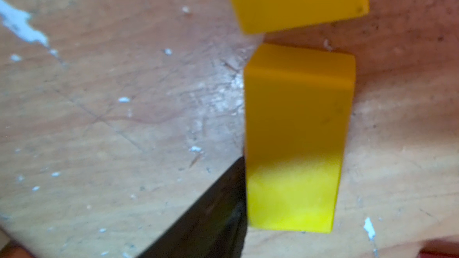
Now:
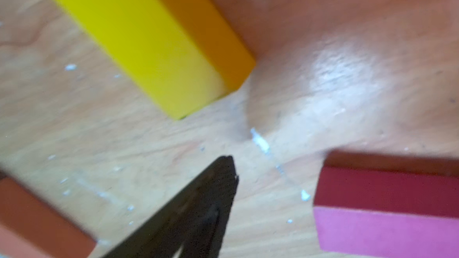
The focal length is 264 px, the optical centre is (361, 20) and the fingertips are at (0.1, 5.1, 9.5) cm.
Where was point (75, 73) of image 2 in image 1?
[196, 154]
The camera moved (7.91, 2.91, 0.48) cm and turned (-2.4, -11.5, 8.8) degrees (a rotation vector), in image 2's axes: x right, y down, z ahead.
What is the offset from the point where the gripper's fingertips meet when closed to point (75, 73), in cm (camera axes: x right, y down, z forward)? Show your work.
In image 1: (196, 154)
Lens distortion: small
Corrected for the turn = (196, 154) rotated by (2.4, 11.5, -8.8) degrees = (283, 147)
Shift in x = 283 - 75 = 208 px
Pixels from centre = 283 - 361 = -78 px
Depth = (focal length × move right - pixels from centre × move ahead) / shift = (264 × 7.91 - (-78) × 0.48) / 208 = (2088.24 - (-37.44)) / 208 = 2125.68 / 208 = 10.2 cm
Right of the camera ≈ -11.1 cm
Down from the camera ≈ 1.9 cm
From the fingertips = (right, down, depth) - fingertips = (-11.1, 1.9, 10.2) - (0.1, 5.1, 9.5) = (-11.2, -3.2, 0.7) cm
Would the fingertips close on that exact spot? no
